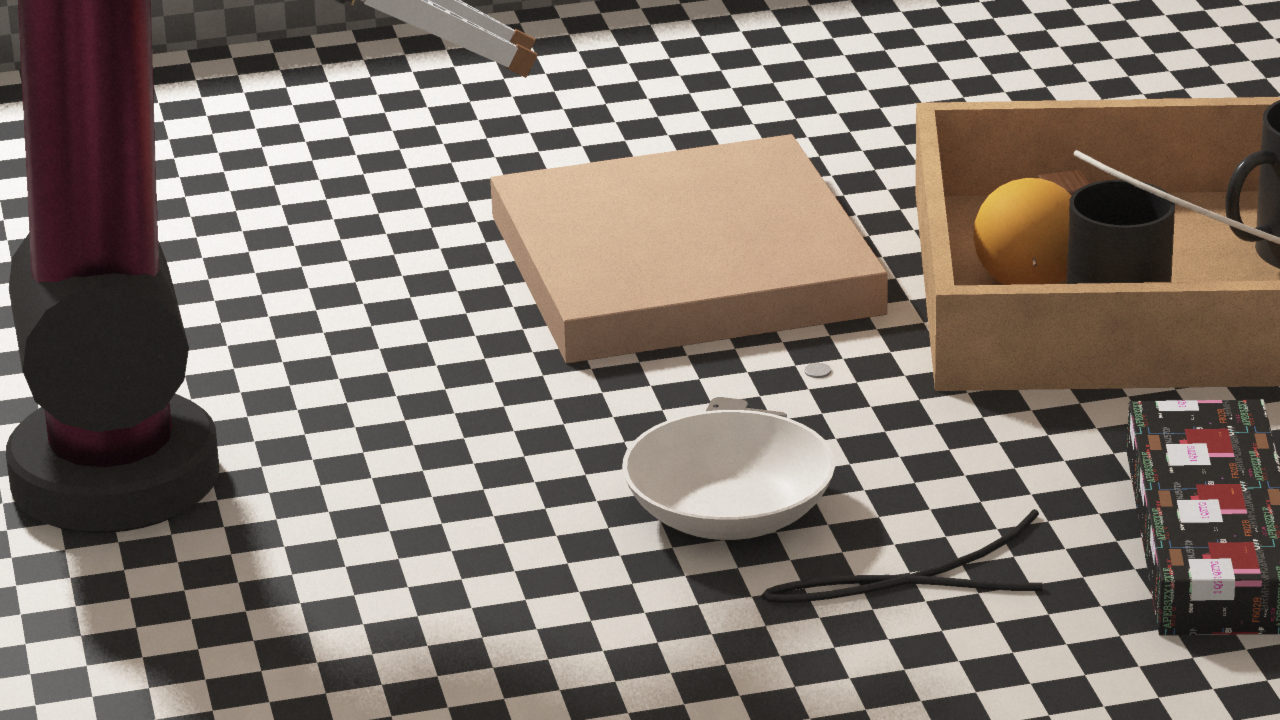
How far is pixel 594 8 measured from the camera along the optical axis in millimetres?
3136

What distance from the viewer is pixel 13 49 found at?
3.051 meters

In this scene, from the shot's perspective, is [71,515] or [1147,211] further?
[1147,211]

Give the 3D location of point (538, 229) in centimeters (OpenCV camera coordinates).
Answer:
(-7.4, -9.5, 271.4)

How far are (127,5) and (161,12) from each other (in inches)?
30.62

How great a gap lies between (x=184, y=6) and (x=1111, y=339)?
0.914m

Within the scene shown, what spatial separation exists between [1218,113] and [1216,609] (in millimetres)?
598

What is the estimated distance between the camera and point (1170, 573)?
7.484 feet

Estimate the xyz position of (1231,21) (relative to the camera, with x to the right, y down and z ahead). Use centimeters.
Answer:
(48.7, -27.9, 307.8)

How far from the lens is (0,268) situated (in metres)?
2.758

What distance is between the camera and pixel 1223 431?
2426mm

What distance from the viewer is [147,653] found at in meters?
2.309

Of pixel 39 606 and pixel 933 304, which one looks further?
pixel 933 304

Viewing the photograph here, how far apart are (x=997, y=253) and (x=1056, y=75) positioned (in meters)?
0.396

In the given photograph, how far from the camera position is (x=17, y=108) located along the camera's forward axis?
2997 mm

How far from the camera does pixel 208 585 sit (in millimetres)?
2375

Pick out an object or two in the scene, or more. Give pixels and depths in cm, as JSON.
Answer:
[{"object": "coin", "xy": [817, 370], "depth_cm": 258.9}, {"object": "box", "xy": [685, 248], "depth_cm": 268.1}]

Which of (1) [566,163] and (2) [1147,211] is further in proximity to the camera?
(1) [566,163]
